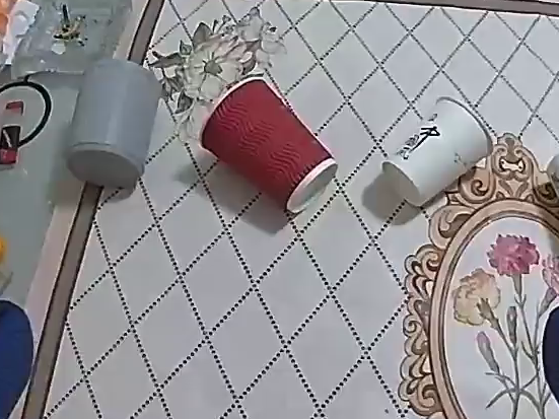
Tapping the grey cup seen at (111,122) on its right edge sends it which way, toward the centre or away from the centre of the image? -> away from the centre
If this photo were rotated 180 degrees, would the red ribbed cup seen at (265,144) end up to the left or right of the grey cup seen at (111,122)? -> left
